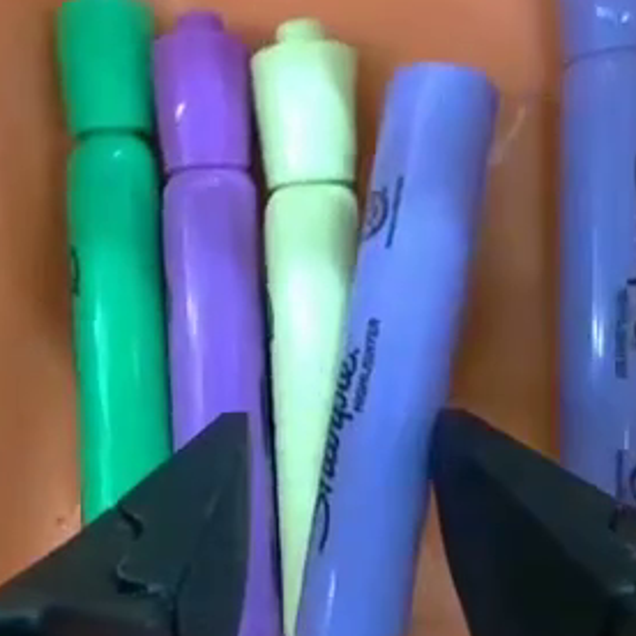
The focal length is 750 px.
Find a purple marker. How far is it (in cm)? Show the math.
Location: (420, 210)
Edges: (338, 389), (440, 407)
Span in pixels = sqrt((440 - 338)^2 + (407 - 389)^2) = 104 px
Real span ≈ 1.5 cm
Distance = focal length * real span / span in pixels = 750 * 1.5 / 104 = 10.8 cm
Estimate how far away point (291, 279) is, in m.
0.122
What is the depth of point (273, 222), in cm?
12.5
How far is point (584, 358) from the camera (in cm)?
11.7
